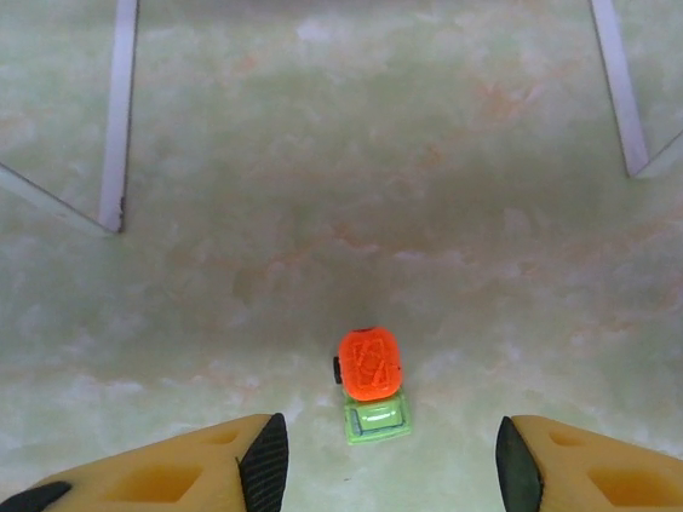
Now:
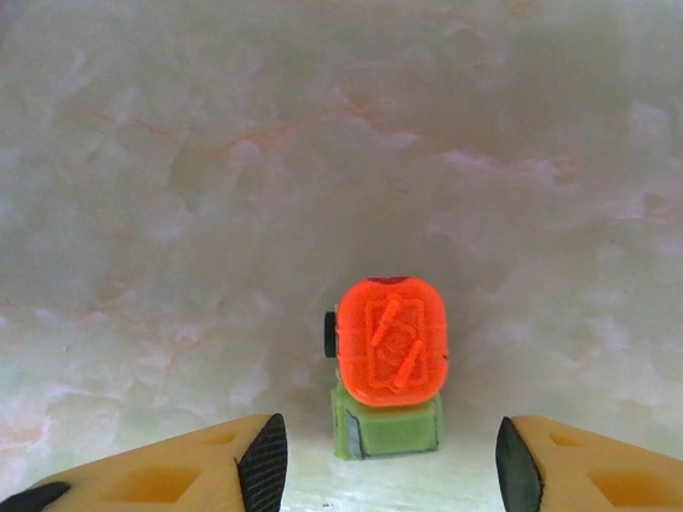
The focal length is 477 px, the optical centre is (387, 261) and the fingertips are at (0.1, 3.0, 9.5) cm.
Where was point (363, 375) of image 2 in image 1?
[355, 383]
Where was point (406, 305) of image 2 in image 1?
[374, 341]
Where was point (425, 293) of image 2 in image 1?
[384, 334]
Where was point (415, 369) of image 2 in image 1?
[382, 376]
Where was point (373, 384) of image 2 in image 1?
[360, 387]
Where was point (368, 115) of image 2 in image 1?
[347, 237]
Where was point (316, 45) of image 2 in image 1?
[311, 200]
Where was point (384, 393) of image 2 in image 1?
[367, 391]
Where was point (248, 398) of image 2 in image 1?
[293, 417]
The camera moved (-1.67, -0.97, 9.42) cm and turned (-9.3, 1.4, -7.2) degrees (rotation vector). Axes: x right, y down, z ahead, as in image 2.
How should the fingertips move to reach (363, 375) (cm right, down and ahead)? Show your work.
In image 1: (355, 383)
Lens distortion: small
Corrected for the turn = (355, 383) rotated by (9.3, -1.4, 7.2) degrees = (334, 298)
Disparity in y = 298 − 375 = -77 px
Pixels from centre = 298 − 261 = 37 px
Depth = (focal length × move down − pixels from centre × move ahead) ÷ disparity = (477 × (-0.97) − 37 × 9.42) ÷ (-77) = (-462.69 − 348.54) ÷ (-77) = -811.23 ÷ (-77) = 10.5 cm
Right of the camera = (x − centre x) × depth ÷ focal length = (363 − 387) × 10.5 ÷ 477 = -0.5 cm
Down from the camera = (y − centre y) × depth ÷ focal length = (375 − 261) × 10.5 ÷ 477 = 2.5 cm
From the fingertips = (right, down, depth) − fingertips = (-0.5, 2.5, 10.5) − (0.1, 3.0, 9.5) = (-0.6, -0.5, 1.0) cm
Is that point where the fingertips would close? maybe
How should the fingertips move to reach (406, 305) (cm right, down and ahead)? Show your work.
In image 1: (374, 341)
Lens distortion: small
Corrected for the turn = (374, 341) rotated by (9.3, -1.4, 7.2) degrees = (358, 260)
Disparity in x = 358 − 406 = -48 px
Pixels from centre = 358 − 387 = -29 px
Depth = (focal length × move right − pixels from centre × move ahead) ÷ disparity = (477 × (-1.67) − (-29) × 9.42) ÷ (-48) = (-796.59 − (-273.18)) ÷ (-48) = -523.41 ÷ (-48) = 10.9 cm
Right of the camera = (x − centre x) × depth ÷ focal length = (406 − 387) × 10.9 ÷ 477 = 0.4 cm
Down from the camera = (y − centre y) × depth ÷ focal length = (305 − 261) × 10.9 ÷ 477 = 1.0 cm
From the fingertips = (right, down, depth) − fingertips = (0.4, 1.0, 10.9) − (0.1, 3.0, 9.5) = (0.3, -2.0, 1.4) cm
Is that point where the fingertips would close? no
